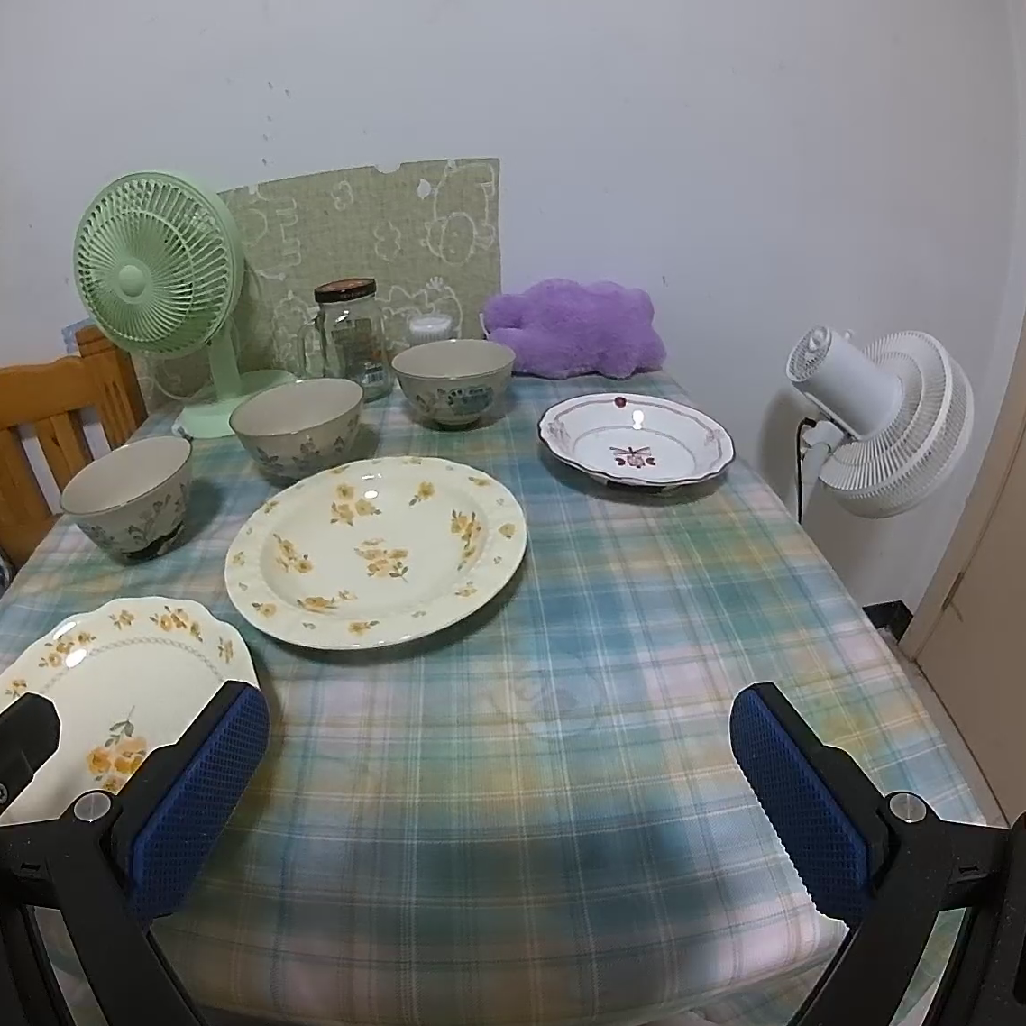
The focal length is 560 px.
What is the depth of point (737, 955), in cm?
16.6
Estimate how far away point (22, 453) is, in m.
0.71
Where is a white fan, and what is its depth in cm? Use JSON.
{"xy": [896, 400], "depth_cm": 58.9}
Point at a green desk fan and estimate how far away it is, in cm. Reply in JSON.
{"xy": [160, 266], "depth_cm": 42.2}
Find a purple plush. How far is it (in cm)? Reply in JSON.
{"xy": [560, 327], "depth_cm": 63.9}
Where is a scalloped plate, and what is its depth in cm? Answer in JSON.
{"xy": [385, 551], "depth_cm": 39.1}
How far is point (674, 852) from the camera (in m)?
0.21
